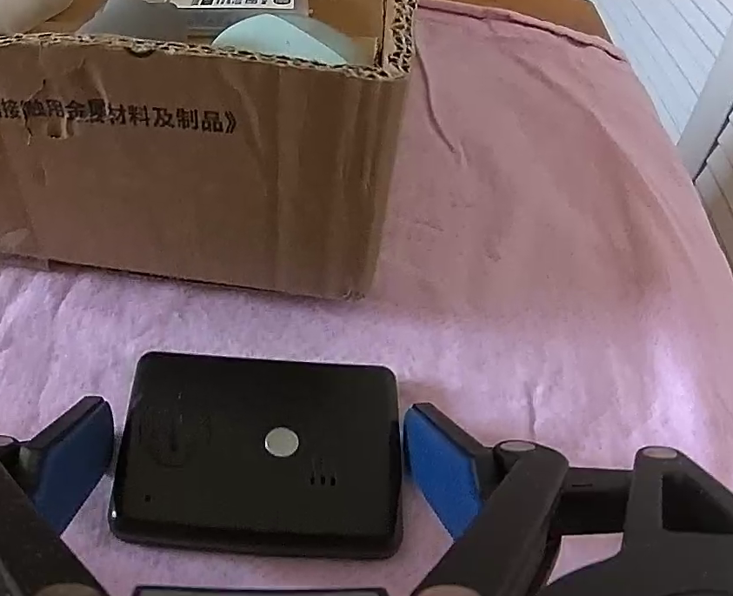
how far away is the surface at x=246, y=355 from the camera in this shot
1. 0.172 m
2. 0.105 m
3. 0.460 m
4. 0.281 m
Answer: 1
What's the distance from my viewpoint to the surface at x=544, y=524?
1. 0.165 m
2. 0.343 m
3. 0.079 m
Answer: 3
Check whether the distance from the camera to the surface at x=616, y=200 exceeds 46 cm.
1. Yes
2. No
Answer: 2
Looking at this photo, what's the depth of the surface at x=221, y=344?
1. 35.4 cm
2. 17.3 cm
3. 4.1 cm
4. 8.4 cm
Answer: 2
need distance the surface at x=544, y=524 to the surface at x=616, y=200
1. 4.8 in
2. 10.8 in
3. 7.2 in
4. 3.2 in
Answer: 3
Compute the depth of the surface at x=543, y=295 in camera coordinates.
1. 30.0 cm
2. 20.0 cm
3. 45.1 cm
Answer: 2
